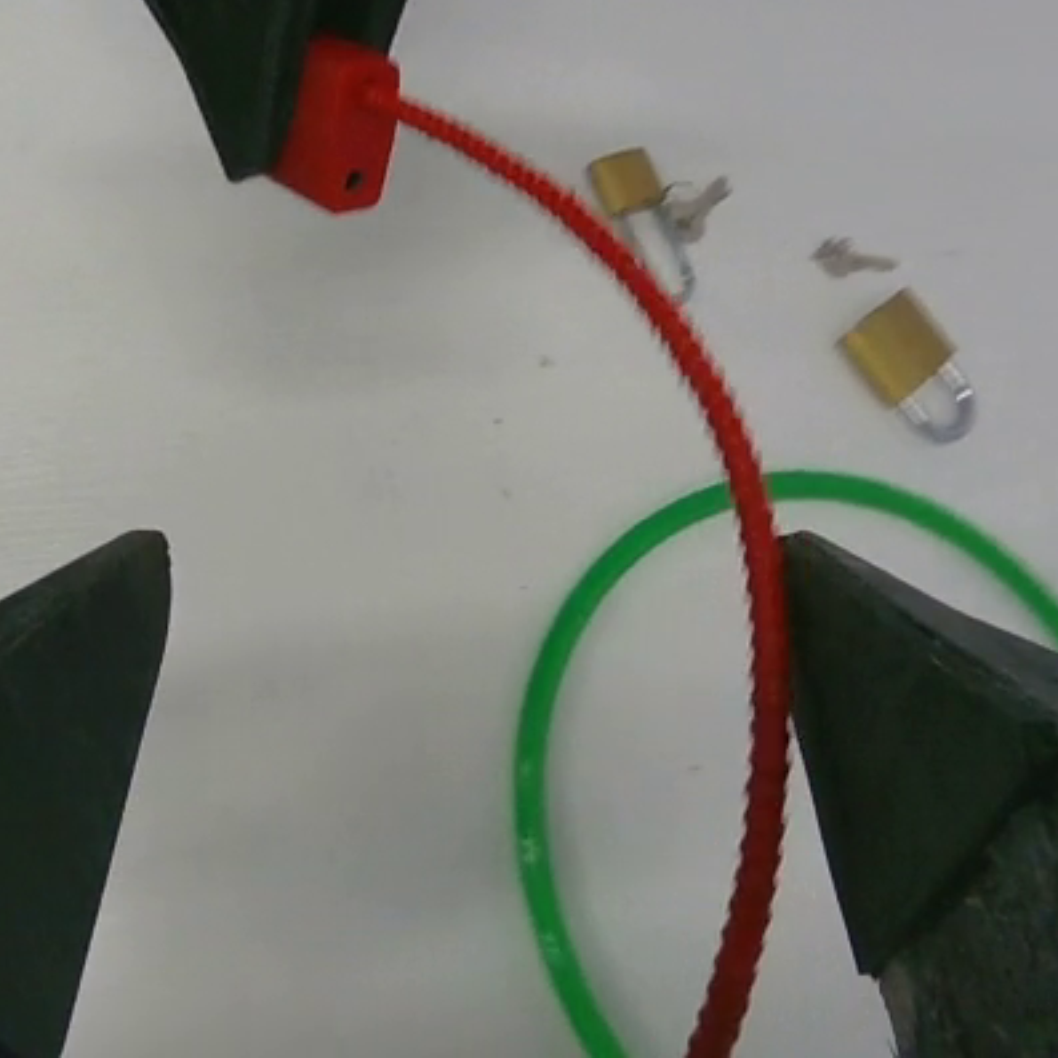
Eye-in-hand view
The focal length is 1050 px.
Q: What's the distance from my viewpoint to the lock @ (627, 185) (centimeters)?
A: 46.5 centimeters
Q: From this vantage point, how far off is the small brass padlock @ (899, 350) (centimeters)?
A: 48.1 centimeters
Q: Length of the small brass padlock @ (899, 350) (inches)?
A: 2.9 inches
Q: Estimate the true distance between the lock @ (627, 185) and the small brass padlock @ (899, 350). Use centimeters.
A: 14.8 centimeters
